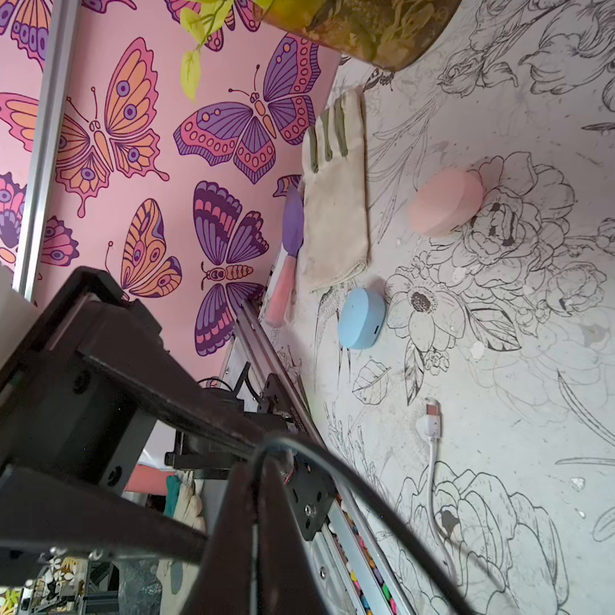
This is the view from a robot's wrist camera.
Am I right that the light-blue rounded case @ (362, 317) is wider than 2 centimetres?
yes
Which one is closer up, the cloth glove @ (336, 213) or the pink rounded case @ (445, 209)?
pink rounded case
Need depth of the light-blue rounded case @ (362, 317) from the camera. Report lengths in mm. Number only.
365
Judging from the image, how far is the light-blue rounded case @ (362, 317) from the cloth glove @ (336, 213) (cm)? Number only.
15.3
